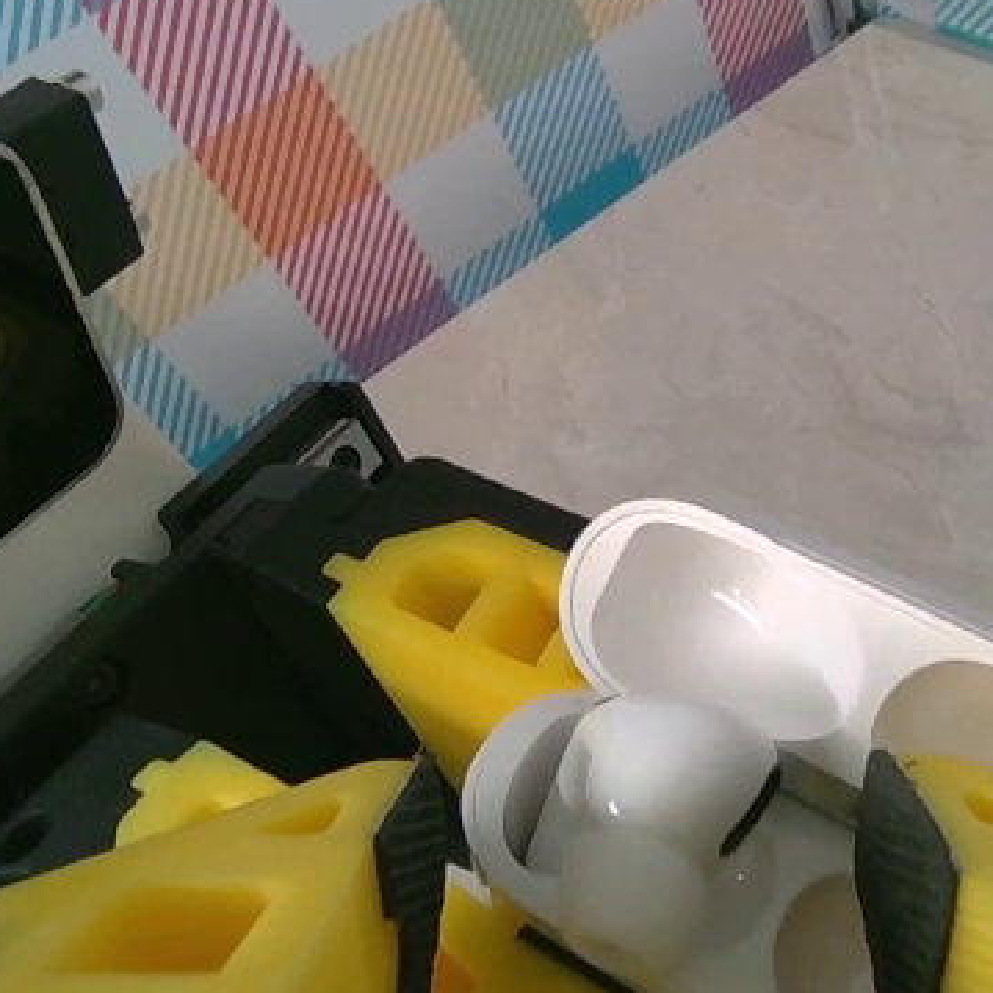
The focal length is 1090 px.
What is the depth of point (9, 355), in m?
0.106
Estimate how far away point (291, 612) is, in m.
0.131
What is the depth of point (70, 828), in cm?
10.7
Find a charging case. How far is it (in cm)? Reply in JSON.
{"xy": [692, 607], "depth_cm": 10.2}
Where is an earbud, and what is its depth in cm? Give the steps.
Pixel: (662, 789)
Endpoints: (581, 949), (702, 706)
Size in pixels = √((702 − 581)² + (949 − 706)²) = 271 px
Real size ≈ 2.2 cm
Distance = focal length × real size ÷ size in pixels = 1090 × 2.2 ÷ 271 = 8.8 cm
